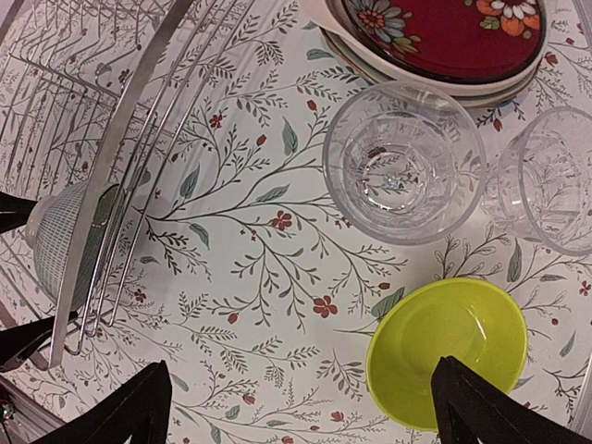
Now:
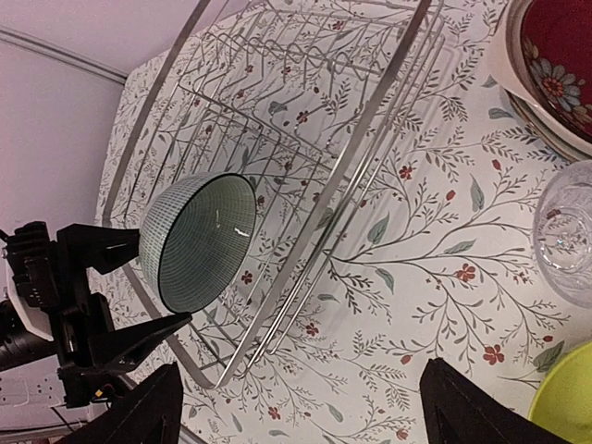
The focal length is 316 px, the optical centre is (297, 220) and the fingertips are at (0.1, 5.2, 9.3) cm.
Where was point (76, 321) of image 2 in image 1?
out of view
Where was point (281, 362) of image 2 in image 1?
[120, 334]
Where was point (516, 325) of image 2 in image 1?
[345, 273]
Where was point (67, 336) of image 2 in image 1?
out of view
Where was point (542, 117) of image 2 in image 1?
[355, 48]
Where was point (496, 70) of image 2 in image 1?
[308, 7]
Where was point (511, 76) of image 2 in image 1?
[322, 11]
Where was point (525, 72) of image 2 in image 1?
[340, 6]
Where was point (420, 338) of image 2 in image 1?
[242, 294]
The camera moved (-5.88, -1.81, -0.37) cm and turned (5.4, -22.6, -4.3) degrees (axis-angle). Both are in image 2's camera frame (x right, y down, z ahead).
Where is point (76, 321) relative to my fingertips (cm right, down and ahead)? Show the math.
In image 1: out of view, so can't triangulate
Depth by eye ~ 18.2 cm
Right of the camera ~ -16.0 cm
Down from the camera ~ 7.3 cm
Offset = (right, down, depth) - fingertips = (-16.0, 7.3, 18.2) - (0.1, 5.2, 9.3) = (-16.1, 2.1, 8.9) cm
Between the fingers? no
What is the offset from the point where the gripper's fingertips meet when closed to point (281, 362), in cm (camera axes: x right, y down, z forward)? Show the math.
In image 1: (120, 334)
Lens distortion: too large to triangulate
Depth by eye ~ 32.9 cm
Right of the camera ~ -1.7 cm
Down from the camera ~ 15.8 cm
Offset = (right, down, depth) - fingertips = (-1.7, 15.8, 32.9) - (0.1, 5.2, 9.3) = (-1.8, 10.6, 23.6) cm
Between the fingers? no
